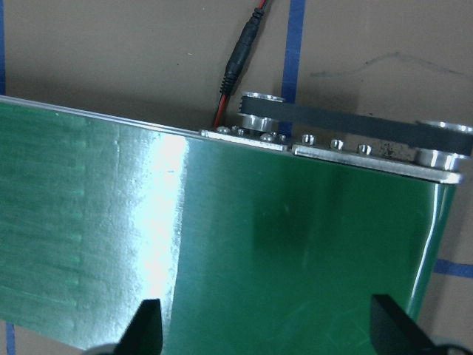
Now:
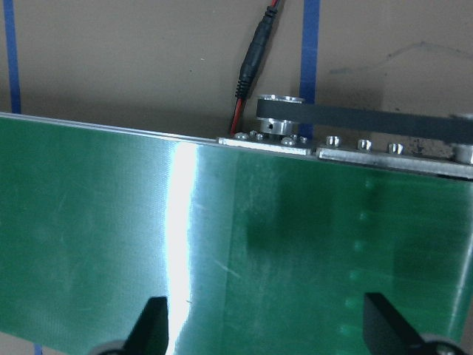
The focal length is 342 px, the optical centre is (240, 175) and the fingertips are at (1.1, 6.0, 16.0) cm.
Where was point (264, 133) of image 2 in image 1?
[245, 128]
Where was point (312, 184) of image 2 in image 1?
[288, 178]
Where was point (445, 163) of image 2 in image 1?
[407, 164]
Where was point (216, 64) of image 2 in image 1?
[203, 60]
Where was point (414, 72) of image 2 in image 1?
[388, 80]
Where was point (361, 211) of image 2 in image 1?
[331, 206]
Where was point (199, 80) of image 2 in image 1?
[186, 74]
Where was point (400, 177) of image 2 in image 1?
[367, 176]
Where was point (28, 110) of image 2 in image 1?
[11, 92]
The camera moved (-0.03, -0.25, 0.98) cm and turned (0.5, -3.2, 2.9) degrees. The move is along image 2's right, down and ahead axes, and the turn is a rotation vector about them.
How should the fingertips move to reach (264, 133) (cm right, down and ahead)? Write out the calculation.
In image 1: (245, 128)
Lens distortion: small
Without the rotation = (245, 128) rotated by (-0.5, 3.2, -2.9) degrees = (262, 130)
Disparity in y = 130 − 133 = -3 px, too small to triangulate
Estimated depth ≈ 19.9 cm
Right of the camera = (x − centre x) × depth / focal length = (264 − 240) × 19.9 / 342 = 1.4 cm
Down from the camera = (y − centre y) × depth / focal length = (133 − 175) × 19.9 / 342 = -2.4 cm
From the fingertips = (right, down, depth) − fingertips = (1.4, -2.4, 19.9) − (1.1, 6.0, 16.0) = (0.3, -8.4, 3.9) cm
Between the fingers? no
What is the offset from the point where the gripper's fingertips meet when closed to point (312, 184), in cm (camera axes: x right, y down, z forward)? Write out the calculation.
In image 1: (288, 178)
Lens distortion: small
Without the rotation = (288, 178) rotated by (-0.5, 3.2, -2.9) degrees = (308, 178)
Disparity in y = 178 − 184 = -6 px, too small to triangulate
Estimated depth ≈ 16.4 cm
Right of the camera = (x − centre x) × depth / focal length = (312 − 240) × 16.4 / 342 = 3.5 cm
Down from the camera = (y − centre y) × depth / focal length = (184 − 175) × 16.4 / 342 = 0.4 cm
From the fingertips = (right, down, depth) − fingertips = (3.5, 0.4, 16.4) − (1.1, 6.0, 16.0) = (2.4, -5.6, 0.4) cm
Between the fingers? no
